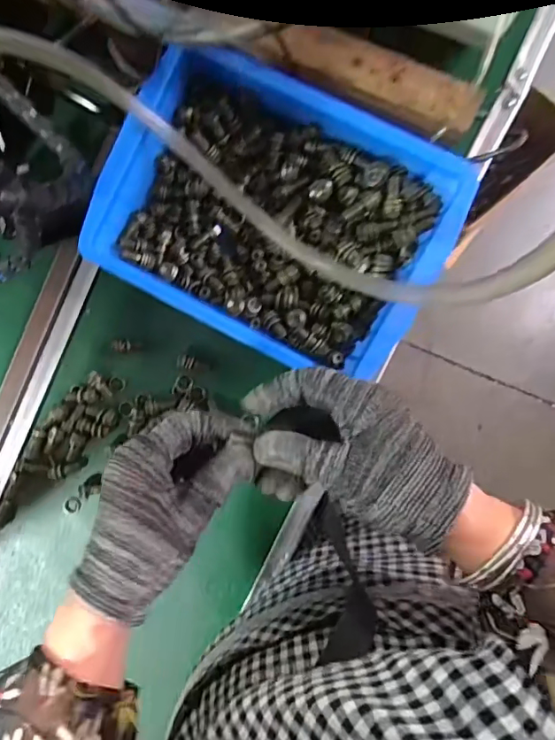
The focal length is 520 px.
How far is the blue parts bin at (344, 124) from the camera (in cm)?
41.4
